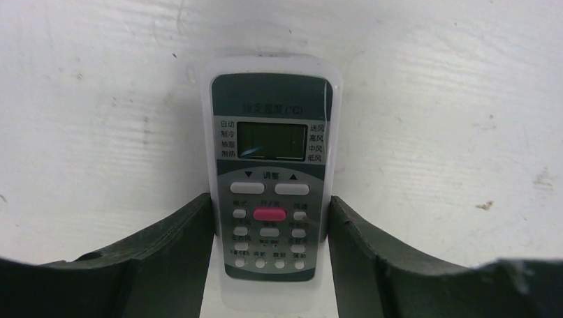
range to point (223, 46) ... 4.8 in
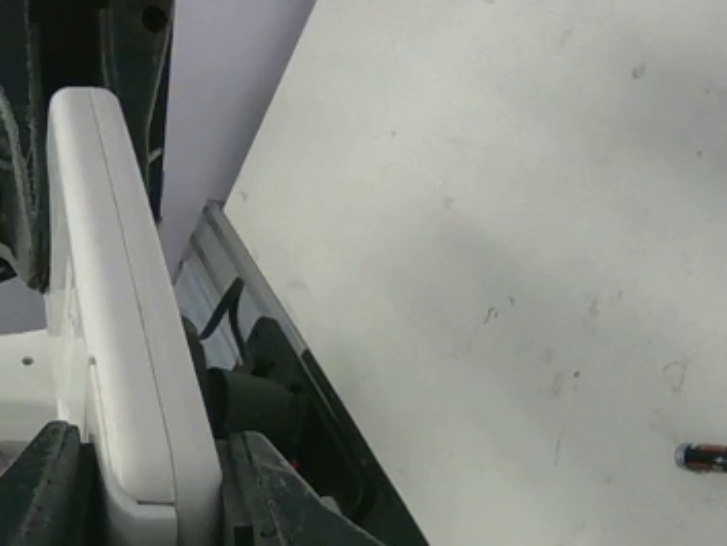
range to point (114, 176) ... 6.9 in
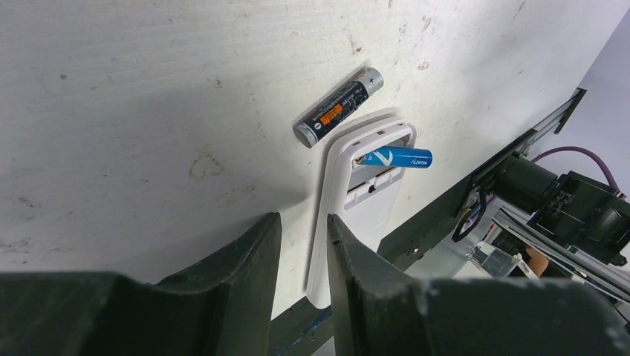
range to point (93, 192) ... 3.4 in
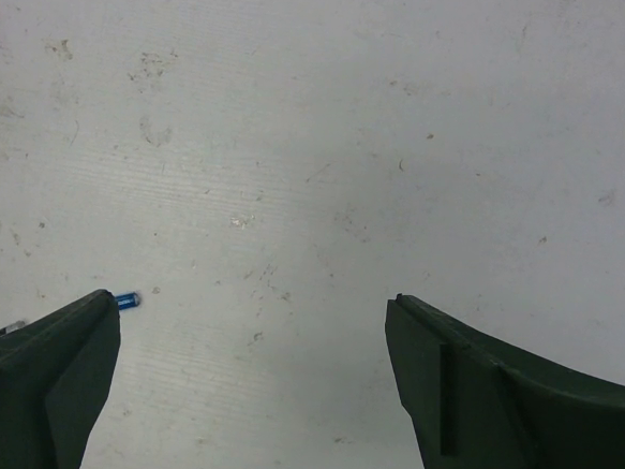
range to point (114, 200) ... 12.4 in
